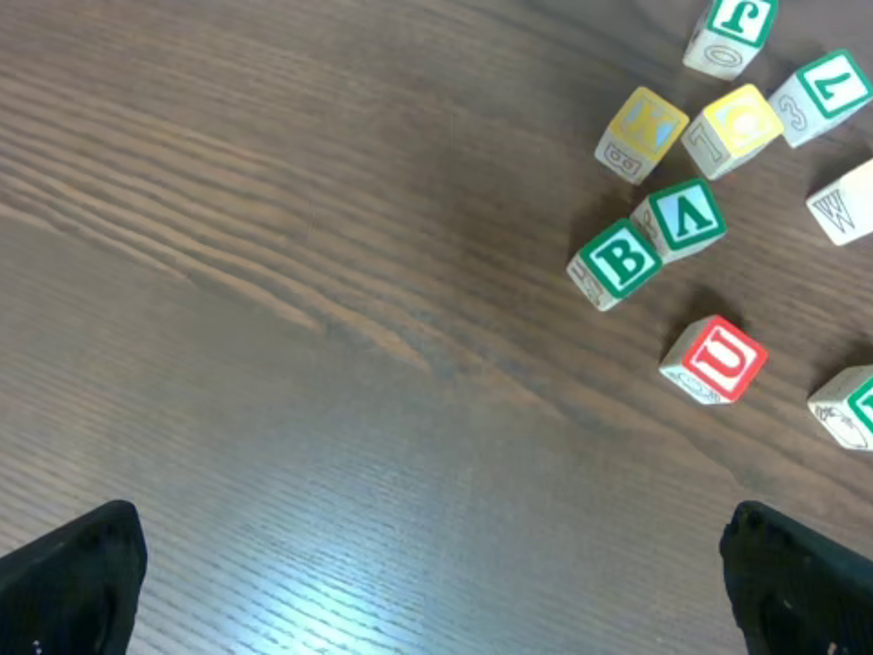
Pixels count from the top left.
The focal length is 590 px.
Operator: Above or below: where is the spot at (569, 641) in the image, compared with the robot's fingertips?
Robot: below
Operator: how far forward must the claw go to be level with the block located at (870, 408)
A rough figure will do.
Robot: roughly 150 mm
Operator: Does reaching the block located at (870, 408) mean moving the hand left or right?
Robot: right
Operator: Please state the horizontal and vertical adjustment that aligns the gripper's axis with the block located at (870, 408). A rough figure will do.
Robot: right by 199 mm, then down by 76 mm
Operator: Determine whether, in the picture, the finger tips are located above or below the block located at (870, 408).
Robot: below
